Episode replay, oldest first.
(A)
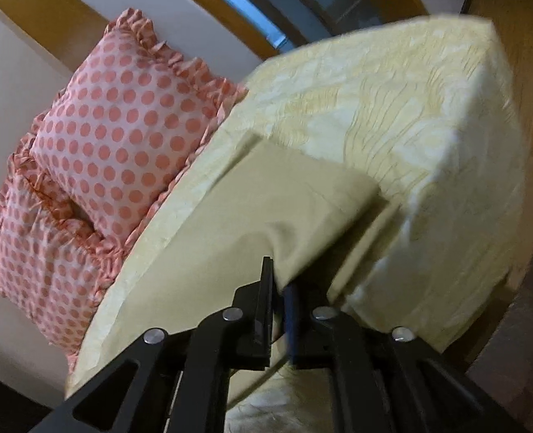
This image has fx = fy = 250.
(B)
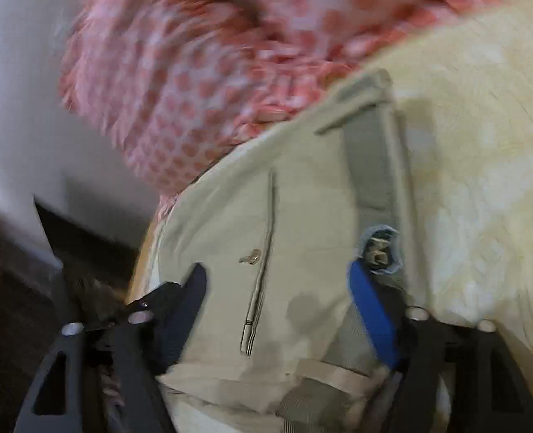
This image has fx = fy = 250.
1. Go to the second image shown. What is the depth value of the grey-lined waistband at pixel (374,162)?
113 mm
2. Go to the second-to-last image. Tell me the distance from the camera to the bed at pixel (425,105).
117 mm
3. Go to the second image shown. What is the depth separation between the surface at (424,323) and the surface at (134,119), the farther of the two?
338 mm
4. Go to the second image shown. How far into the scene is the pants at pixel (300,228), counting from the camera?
153 mm
